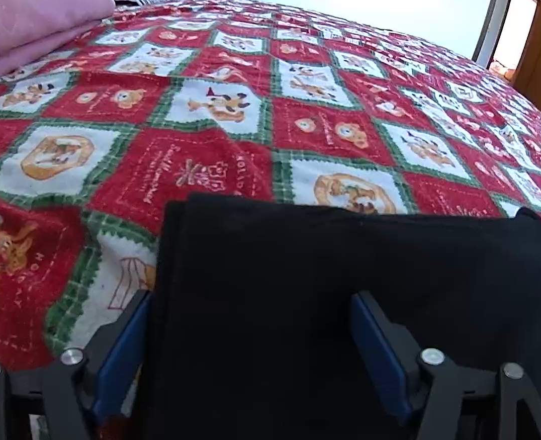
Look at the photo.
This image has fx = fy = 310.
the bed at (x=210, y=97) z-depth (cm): 24.4
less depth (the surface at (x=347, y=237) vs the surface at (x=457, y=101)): surface at (x=347, y=237)
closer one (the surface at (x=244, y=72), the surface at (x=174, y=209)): surface at (x=174, y=209)
